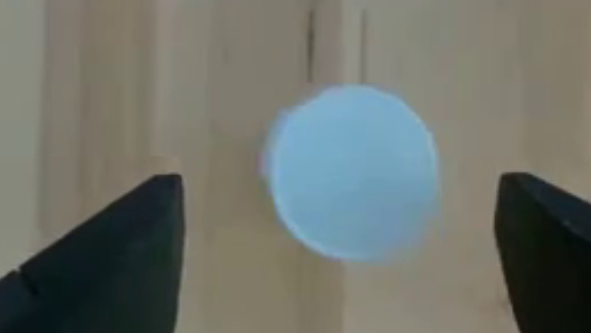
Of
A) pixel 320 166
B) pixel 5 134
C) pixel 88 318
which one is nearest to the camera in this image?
pixel 88 318

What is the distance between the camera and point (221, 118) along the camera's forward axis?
0.173m

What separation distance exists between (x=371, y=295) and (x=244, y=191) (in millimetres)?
37

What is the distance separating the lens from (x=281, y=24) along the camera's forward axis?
0.174m

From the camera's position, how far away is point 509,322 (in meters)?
0.175

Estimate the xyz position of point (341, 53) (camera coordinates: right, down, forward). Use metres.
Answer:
(0.011, -0.027, 0.175)

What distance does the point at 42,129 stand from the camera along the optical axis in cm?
17.1

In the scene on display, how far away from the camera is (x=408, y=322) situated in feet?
0.571

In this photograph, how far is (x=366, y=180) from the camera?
11.3 cm

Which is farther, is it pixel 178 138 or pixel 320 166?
pixel 178 138

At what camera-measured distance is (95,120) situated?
172mm

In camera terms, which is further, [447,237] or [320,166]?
[447,237]

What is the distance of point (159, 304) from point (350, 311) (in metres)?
0.089

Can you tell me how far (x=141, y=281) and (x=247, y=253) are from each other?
91mm

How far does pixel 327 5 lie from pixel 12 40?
0.244 ft

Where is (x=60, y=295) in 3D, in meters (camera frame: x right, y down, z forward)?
(-0.022, 0.012, 0.070)

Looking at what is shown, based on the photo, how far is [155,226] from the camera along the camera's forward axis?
0.087m

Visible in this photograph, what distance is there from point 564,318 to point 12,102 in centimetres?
13.1

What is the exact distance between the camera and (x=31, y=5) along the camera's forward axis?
0.172 m

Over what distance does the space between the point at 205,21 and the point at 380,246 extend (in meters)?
0.082

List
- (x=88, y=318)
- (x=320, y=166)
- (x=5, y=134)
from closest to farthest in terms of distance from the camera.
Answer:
(x=88, y=318)
(x=320, y=166)
(x=5, y=134)

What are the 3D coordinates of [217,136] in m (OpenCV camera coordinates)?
(-0.018, -0.007, 0.173)
